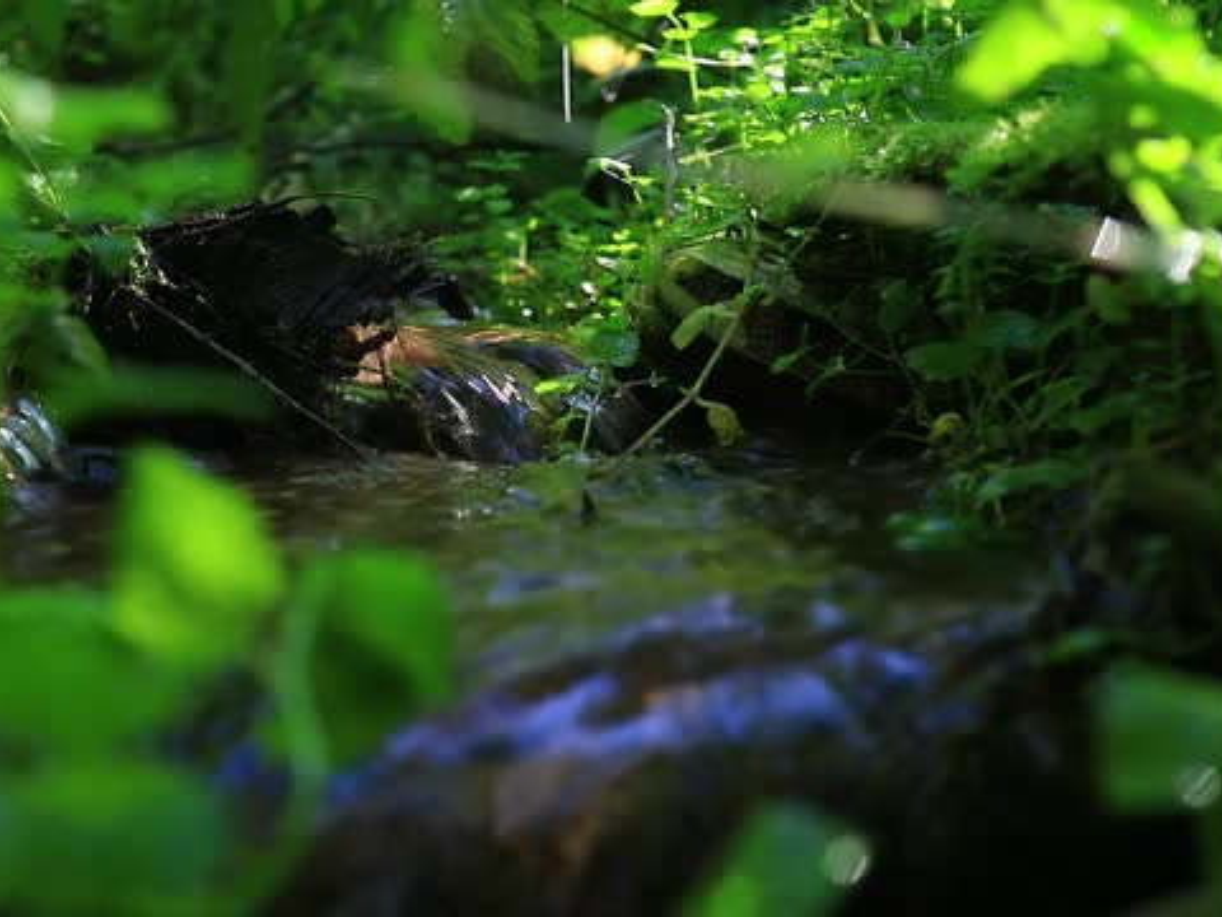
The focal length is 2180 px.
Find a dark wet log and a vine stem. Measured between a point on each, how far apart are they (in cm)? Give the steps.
Dark wet log: pixel (260, 294), depth ≈ 177.1 cm
Vine stem: pixel (691, 390), depth ≈ 162.4 cm
Difference in the image plane ≈ 34.5 cm
Depth difference = 177.1 - 162.4 = 14.7 cm
Straight-line distance = √(difference in the image plane² + depth difference²) = √(34.5² + 14.7²) = 37.5 cm
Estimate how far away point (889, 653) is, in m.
1.092
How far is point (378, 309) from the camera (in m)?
1.825
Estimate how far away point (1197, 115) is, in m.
1.056
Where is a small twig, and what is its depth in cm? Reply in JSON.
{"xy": [255, 375], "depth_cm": 168.1}
